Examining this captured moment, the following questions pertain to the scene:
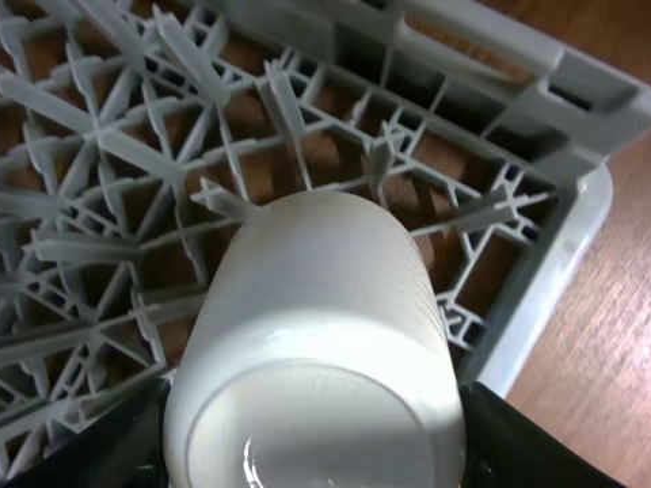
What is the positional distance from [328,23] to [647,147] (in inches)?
7.85

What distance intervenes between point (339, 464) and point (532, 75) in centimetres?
17.5

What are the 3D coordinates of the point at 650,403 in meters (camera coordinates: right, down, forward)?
(0.186, 0.092, 0.256)

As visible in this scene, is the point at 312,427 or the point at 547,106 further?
the point at 547,106

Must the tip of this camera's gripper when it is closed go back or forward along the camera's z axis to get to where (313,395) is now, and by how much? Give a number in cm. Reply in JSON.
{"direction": "back", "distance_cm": 2.1}

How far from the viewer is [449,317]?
0.249 m

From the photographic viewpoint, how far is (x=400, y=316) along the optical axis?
8.1 centimetres

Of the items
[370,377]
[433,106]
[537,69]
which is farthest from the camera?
[433,106]

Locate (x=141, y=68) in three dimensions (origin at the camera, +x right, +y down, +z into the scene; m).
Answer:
(-0.110, -0.105, 0.258)

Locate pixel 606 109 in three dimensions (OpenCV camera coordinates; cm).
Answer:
(11.1, -5.3, 17.4)

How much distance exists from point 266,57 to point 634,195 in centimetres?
23.1

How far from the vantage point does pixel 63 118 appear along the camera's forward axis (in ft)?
0.737

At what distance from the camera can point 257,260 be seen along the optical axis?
0.309 feet

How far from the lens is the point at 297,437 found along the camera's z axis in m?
0.076

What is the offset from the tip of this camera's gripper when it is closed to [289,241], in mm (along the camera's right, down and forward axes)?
(-5, -35, 3)

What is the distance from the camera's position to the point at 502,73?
0.194 metres

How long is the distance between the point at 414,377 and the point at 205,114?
223 millimetres

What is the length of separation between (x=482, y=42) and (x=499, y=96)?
3.6cm

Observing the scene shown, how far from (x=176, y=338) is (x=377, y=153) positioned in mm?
158

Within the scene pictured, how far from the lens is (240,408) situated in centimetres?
7.4

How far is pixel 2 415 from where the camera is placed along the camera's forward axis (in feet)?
0.816

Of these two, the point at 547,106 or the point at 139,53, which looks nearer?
the point at 547,106

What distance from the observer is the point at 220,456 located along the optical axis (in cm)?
7.7

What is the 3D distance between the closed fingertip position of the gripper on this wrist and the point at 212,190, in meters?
0.111

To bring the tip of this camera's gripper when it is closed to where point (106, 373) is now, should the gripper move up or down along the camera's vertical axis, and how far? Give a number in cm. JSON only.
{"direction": "down", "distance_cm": 4.2}

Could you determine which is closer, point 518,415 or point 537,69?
point 518,415

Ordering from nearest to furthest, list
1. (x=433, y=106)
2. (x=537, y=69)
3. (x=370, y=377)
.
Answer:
(x=370, y=377)
(x=537, y=69)
(x=433, y=106)
